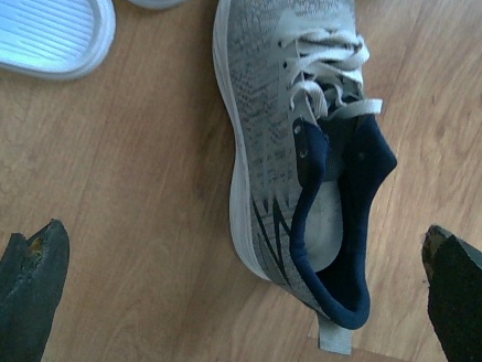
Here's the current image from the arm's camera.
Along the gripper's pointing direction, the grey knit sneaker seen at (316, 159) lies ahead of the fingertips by 0.118 m.
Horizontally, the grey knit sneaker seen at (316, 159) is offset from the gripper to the right.
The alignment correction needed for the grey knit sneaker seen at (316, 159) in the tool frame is 0.050 m right and 0.053 m down.
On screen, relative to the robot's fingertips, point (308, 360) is lower.
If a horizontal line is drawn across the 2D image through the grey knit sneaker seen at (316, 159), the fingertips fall below it.
